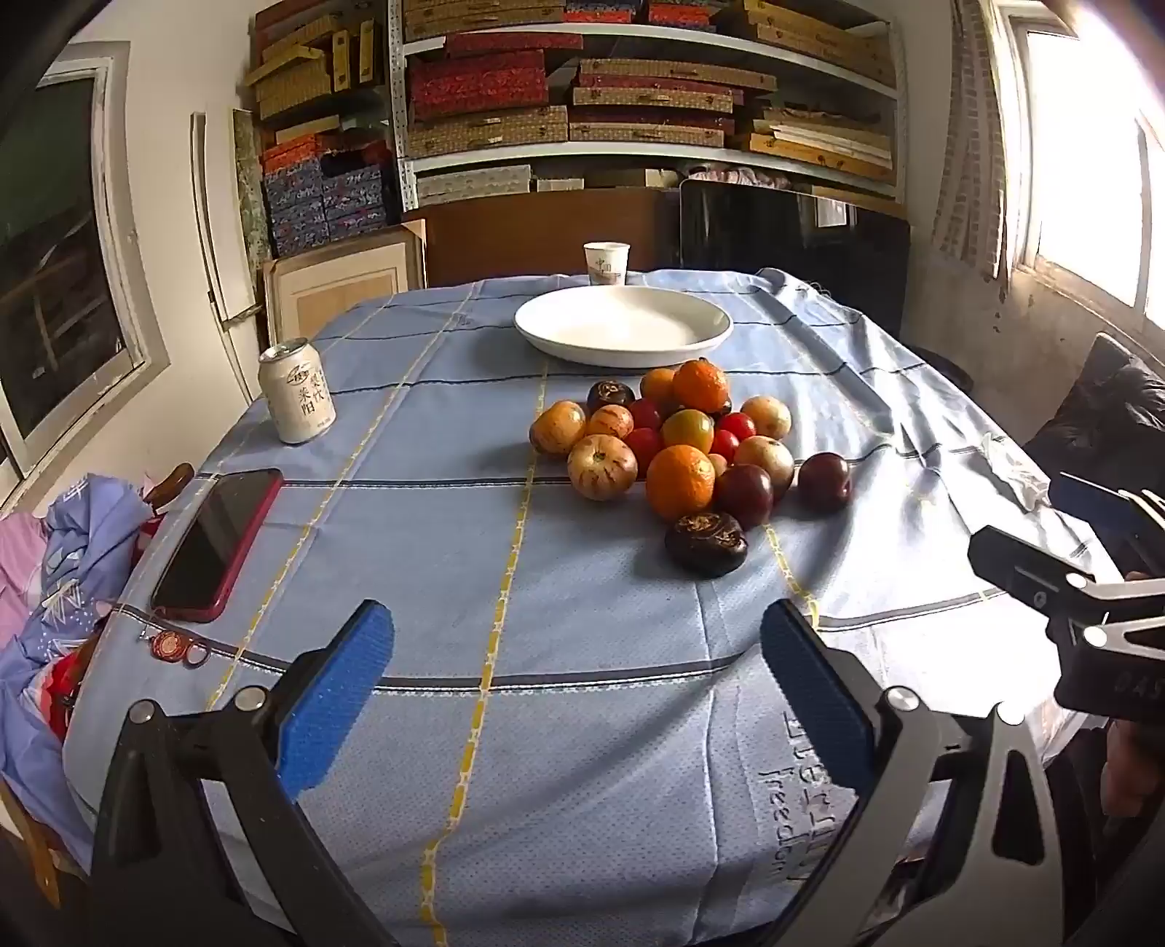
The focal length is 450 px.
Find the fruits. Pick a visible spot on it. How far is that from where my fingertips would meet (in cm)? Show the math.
Where the fingertips would meet: at (575, 597), depth ≈ 13.1 cm
Fruits: at (685, 452), depth ≈ 26.5 cm
Ahead = object depth - fingertip depth = 26.5 - 13.1 = 13.4 cm
Right of the fingertips ≈ 6.6 cm
Down from the fingertips ≈ -5.1 cm
Distance = sqrt(ahead^2 + right^2 + down^2) = sqrt(13.4^2 + 6.6^2 + (-5.1)^2) = 15.8 cm
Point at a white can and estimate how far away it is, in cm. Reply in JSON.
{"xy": [297, 394], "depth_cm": 35.0}
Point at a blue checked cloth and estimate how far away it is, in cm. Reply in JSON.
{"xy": [452, 569], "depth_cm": 25.5}
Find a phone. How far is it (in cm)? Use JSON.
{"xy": [215, 543], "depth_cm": 26.1}
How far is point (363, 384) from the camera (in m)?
0.47
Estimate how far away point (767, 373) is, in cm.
45.7
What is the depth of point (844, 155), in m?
1.11
